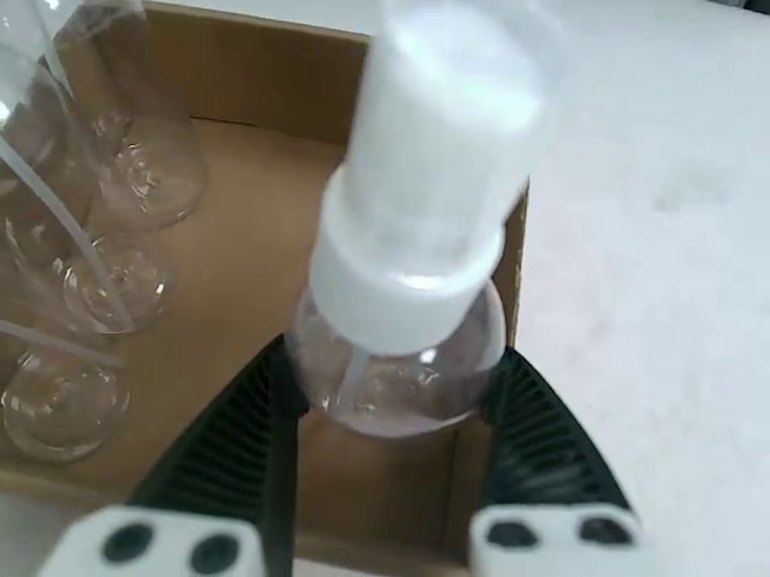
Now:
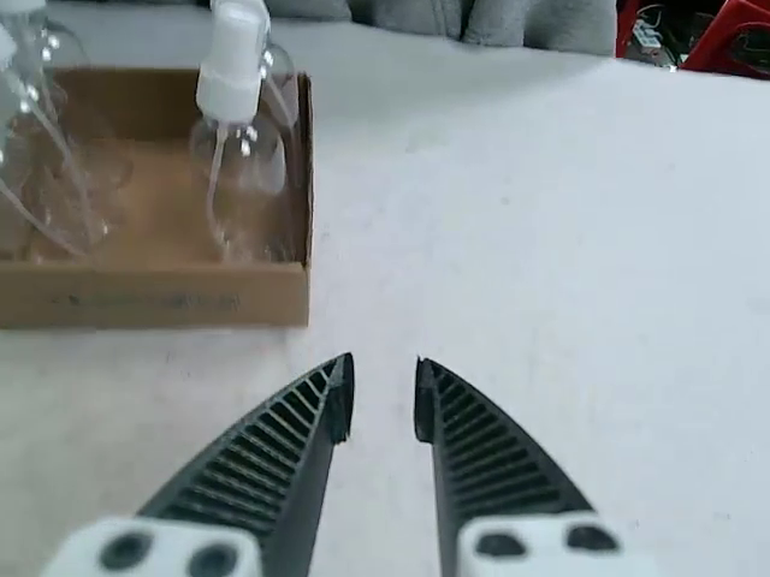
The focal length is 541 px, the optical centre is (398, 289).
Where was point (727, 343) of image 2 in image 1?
out of view
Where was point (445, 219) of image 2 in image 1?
[678, 378]
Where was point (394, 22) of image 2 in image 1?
out of view
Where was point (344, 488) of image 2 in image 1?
out of view
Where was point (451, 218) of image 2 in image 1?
[687, 377]
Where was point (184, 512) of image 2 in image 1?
on the gripper
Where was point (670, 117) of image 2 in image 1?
out of view
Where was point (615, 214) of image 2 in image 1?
out of view
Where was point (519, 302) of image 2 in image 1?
out of view
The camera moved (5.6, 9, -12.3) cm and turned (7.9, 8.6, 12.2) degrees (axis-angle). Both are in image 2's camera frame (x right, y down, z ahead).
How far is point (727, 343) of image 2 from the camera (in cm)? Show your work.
In image 1: out of view, so can't triangulate
Estimated depth: about 33.1 cm
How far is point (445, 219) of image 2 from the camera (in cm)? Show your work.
In image 1: (678, 378)
Lens distortion: small
Corrected for the turn = (678, 378) rotated by (-7.9, -8.6, -12.2) degrees = (607, 397)
Disparity in y = 397 - 219 = 178 px
Pixels from centre = 397 - 289 = 108 px
Depth = (focal length * move down - pixels from centre * move ahead) / disparity = (541 * 9 - 108 * (-12.3)) / 178 = (4869 - (-1328.4)) / 178 = 6197.4 / 178 = 34.8 cm
